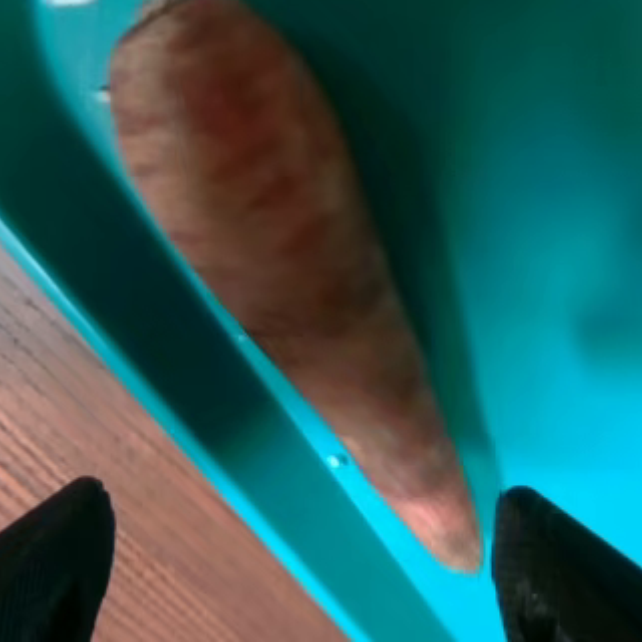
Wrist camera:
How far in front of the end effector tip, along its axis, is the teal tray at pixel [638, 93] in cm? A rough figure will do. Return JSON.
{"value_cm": 2}
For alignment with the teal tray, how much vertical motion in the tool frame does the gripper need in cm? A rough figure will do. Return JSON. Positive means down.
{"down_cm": -6}
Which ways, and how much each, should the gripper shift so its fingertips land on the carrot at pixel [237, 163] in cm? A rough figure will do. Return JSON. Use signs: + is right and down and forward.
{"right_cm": -1, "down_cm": -5, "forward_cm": 0}
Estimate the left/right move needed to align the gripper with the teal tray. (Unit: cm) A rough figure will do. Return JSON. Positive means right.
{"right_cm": 5}
